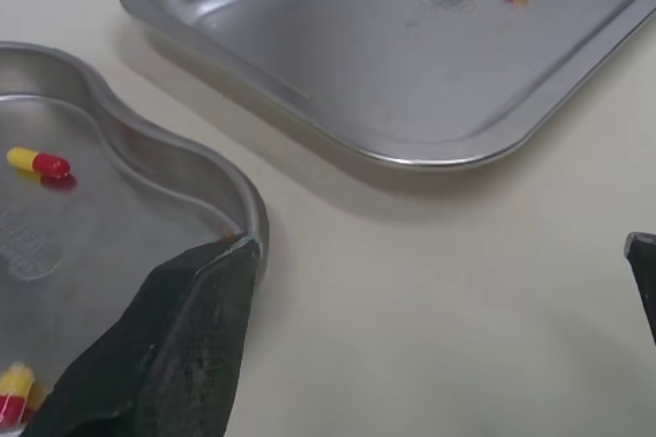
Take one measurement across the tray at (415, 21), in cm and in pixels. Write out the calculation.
Actual size ≈ 22.6 cm
Edge pixels: (144, 21), (641, 21)
Size in pixels = 641 - 144 = 497 px
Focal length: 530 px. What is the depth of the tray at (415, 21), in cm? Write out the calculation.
Distance = focal length × actual size / size in pixels = 530 × 22.6 / 497 = 24.1 cm
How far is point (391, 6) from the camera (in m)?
0.30
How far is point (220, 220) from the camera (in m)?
0.18
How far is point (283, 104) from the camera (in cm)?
18.6
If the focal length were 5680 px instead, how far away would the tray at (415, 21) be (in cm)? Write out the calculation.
Distance = focal length × actual size / size in pixels = 5680 × 22.6 / 497 = 258.3 cm
